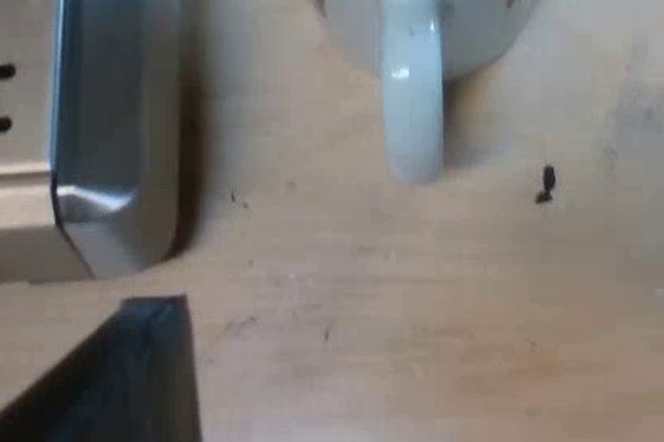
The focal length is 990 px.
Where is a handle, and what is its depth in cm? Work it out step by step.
Location: (411, 33)
Edge pixels: (383, 83), (442, 83)
Size in the image = 442 - 383 = 59 px
Real size: about 1.6 cm
Distance = focal length * real size / size in the image = 990 * 1.6 / 59 = 26.8 cm
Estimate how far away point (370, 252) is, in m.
0.328
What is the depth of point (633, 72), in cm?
34.2
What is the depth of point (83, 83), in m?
0.290
